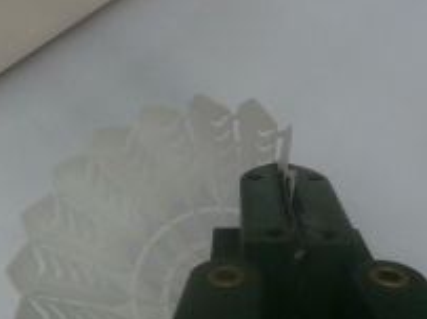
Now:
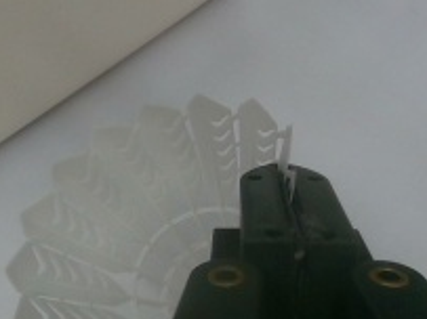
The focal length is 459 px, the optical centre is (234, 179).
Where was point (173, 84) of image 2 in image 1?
[154, 39]
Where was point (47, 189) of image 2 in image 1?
[11, 155]
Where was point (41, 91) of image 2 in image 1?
[0, 43]
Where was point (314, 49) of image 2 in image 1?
[312, 1]
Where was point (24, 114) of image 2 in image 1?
out of view
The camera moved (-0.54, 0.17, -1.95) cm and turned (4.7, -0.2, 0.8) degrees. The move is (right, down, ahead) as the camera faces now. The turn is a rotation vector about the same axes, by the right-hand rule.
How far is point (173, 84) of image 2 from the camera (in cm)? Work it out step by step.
In image 1: (154, 39)
Lens distortion: small
Without the rotation = (154, 39) rotated by (-4.7, 0.2, -0.8) degrees = (156, 80)
Shift in x = 156 − 173 = -17 px
Pixels from centre = 156 − 234 = -78 px
Depth = (focal length × move right − pixels from centre × move ahead) ÷ shift = (459 × (-0.54) − (-78) × (-1.95)) ÷ (-17) = (-247.86 − 152.1) ÷ (-17) = -399.96 ÷ (-17) = 23.5 cm
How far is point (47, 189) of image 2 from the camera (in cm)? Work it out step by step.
In image 1: (11, 155)
Lens distortion: small
Without the rotation = (11, 155) rotated by (-4.7, 0.2, -0.8) degrees = (13, 196)
Shift in x = 13 − 47 = -34 px
Pixels from centre = 13 − 234 = -221 px
Depth = (focal length × move right − pixels from centre × move ahead) ÷ shift = (459 × (-0.54) − (-221) × (-1.95)) ÷ (-34) = (-247.86 − 430.95) ÷ (-34) = -678.81 ÷ (-34) = 20.0 cm
